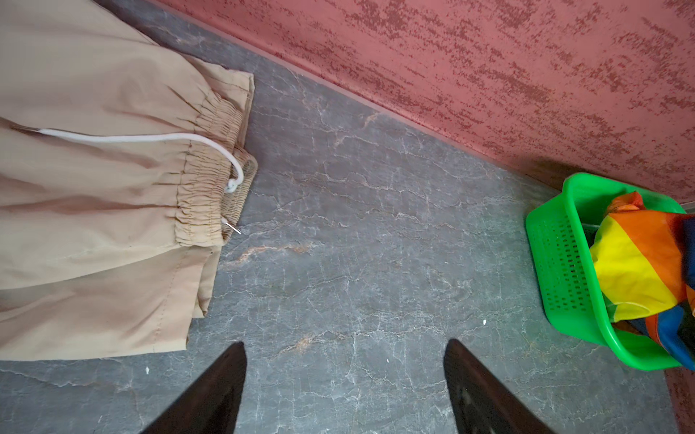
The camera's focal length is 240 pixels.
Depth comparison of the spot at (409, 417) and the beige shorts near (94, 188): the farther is the spot at (409, 417).
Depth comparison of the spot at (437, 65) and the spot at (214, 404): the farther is the spot at (437, 65).
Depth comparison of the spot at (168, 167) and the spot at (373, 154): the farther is the spot at (373, 154).
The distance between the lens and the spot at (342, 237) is 32.7 centimetres.
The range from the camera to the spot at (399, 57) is 36.3 centimetres.
